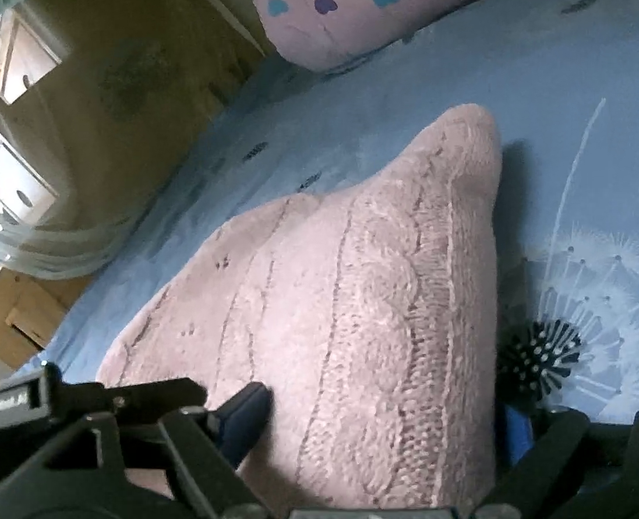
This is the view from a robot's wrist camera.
Between the point at (243, 440) and the point at (568, 120), which is further from where the shot was taken?
the point at (568, 120)
depth from camera for the point at (406, 480)
(Unit: inches) Roughly is fine. Spell it out.
three inches
What depth does the camera see the point at (111, 29) at? (Unit: inches) Roughly is fine. Spell it out.
forty-three inches
